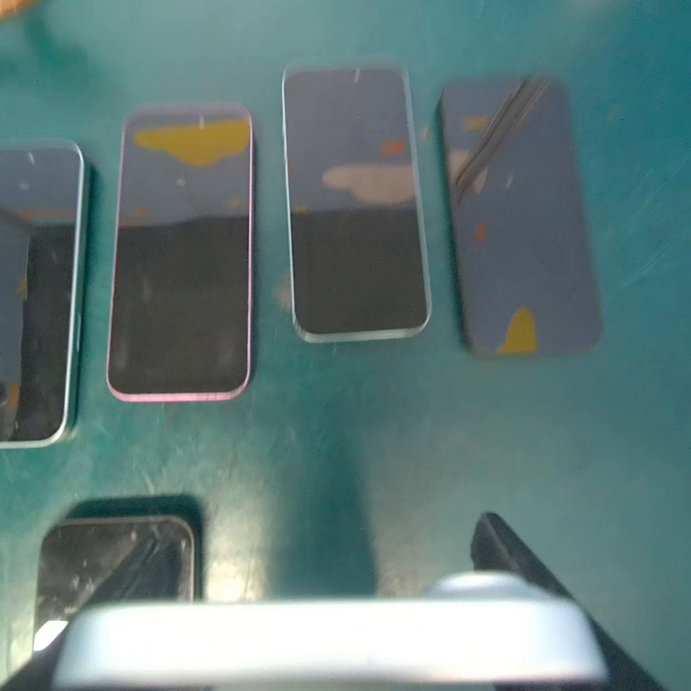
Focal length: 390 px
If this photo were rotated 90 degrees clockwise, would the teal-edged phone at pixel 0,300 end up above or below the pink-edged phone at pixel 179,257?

Above

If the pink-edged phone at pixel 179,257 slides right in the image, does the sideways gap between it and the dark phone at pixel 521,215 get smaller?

Yes

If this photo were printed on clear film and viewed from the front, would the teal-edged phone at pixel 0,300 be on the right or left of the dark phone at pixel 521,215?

Left

